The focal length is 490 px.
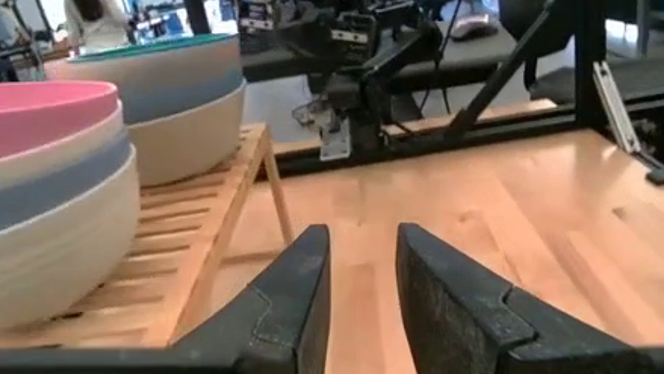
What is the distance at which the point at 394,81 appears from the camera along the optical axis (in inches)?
43.43

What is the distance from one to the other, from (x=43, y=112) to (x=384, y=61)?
68.2cm

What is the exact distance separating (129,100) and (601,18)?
675 millimetres

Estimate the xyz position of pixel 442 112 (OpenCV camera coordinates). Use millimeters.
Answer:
(251, -169, 1114)

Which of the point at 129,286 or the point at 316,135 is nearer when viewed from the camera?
the point at 129,286

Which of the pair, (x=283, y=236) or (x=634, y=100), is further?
(x=634, y=100)

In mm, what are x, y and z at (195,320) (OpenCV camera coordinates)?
(-77, 75, 279)

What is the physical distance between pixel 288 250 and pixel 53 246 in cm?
19.3

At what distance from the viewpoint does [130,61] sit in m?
0.363

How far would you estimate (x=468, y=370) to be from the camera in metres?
0.070

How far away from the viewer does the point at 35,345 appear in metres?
0.257

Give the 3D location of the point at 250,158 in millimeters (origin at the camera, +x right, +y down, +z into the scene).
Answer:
(-77, -27, 462)

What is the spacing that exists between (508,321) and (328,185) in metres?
0.710

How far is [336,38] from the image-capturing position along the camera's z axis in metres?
0.612

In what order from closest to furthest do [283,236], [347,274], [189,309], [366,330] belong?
1. [189,309]
2. [366,330]
3. [347,274]
4. [283,236]

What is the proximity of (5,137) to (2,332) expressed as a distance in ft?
0.417

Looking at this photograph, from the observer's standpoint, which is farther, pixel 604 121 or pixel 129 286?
pixel 604 121

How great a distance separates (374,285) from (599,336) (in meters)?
0.467

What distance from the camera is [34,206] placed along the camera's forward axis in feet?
0.732

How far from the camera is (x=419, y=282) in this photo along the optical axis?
8.9cm

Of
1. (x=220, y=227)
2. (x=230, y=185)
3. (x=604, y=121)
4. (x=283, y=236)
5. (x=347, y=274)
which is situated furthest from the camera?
(x=604, y=121)

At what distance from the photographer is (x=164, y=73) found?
0.375m

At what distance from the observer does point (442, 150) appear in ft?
2.663
